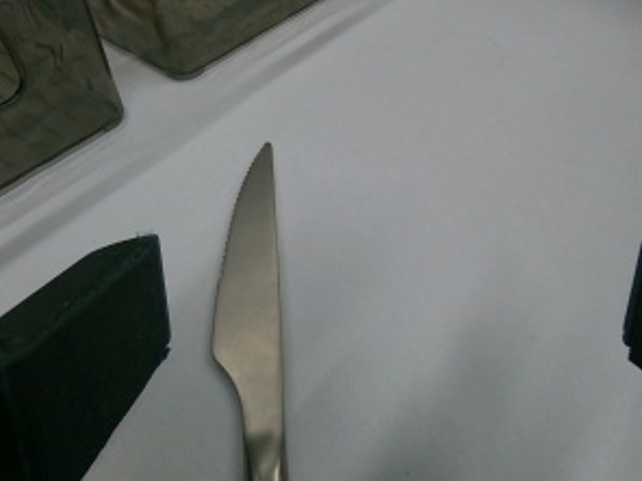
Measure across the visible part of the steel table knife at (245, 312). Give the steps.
Real size ≈ 2.1 cm
Edge pixels: (214, 314), (281, 311)
Apparent size = √((281 − 214)² + (314 − 311)²) = 67 px
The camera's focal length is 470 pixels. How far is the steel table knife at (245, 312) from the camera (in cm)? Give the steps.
Distance = focal length × real size ÷ apparent size = 470 × 2.1 ÷ 67 = 14.7 cm
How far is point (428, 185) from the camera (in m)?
0.198
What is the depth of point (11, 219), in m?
0.172
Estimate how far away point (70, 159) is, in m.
0.193
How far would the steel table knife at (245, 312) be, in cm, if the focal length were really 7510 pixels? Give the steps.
Distance = focal length × real size ÷ apparent size = 7510 × 2.1 ÷ 67 = 235.4 cm
